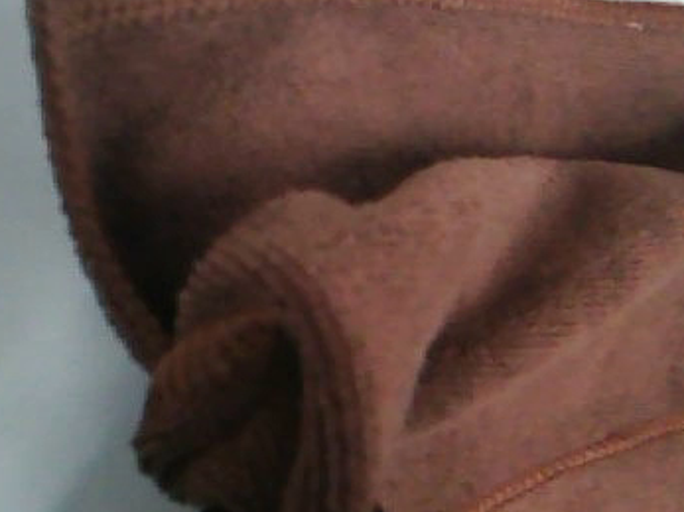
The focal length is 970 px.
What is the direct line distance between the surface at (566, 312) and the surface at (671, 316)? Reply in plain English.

The segment joining the surface at (566, 312) and the surface at (671, 316) has a length of 0.035 metres.

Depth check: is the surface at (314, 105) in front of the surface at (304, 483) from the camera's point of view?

nope

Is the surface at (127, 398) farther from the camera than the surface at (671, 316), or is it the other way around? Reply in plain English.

Between the surface at (127, 398) and the surface at (671, 316), the object deeper in the scene is the surface at (671, 316).

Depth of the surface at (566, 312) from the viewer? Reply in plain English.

The surface at (566, 312) appears at a camera distance of 0.179 metres.

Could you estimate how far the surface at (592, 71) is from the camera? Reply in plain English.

The distance between the lens and the surface at (592, 71) is 0.190 metres.

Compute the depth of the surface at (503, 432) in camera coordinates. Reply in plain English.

Seen from the camera, the surface at (503, 432) lies at a depth of 0.184 metres.

